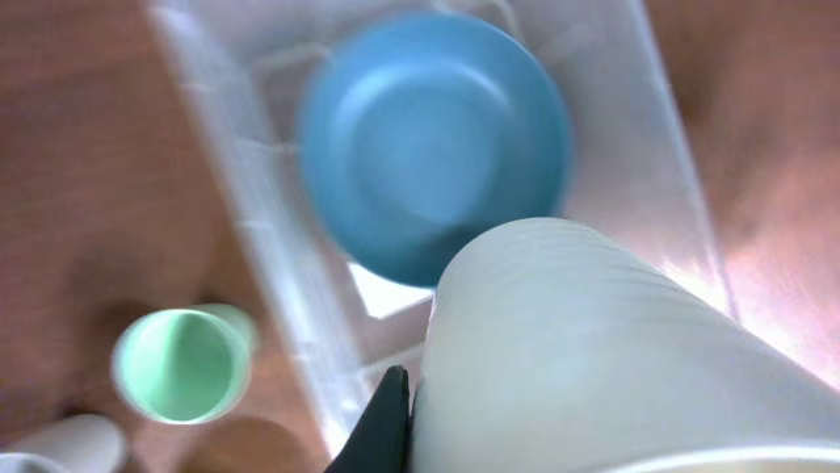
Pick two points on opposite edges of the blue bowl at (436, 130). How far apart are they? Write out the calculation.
Actual span ~ 20.1 cm
Opposite edges: (316, 208), (544, 70)
Apparent span = sqrt((544 - 316)**2 + (208 - 70)**2) = 267 px
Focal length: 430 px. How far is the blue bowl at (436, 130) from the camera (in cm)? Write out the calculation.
Distance from the camera = focal length * actual span / apparent span = 430 * 20.1 / 267 = 32.4 cm
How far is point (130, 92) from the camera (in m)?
0.353
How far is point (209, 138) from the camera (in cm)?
36.2
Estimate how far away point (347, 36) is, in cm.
37.6
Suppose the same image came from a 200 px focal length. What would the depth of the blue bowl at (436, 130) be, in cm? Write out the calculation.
Distance from the camera = focal length * actual span / apparent span = 200 * 20.1 / 267 = 15.1 cm
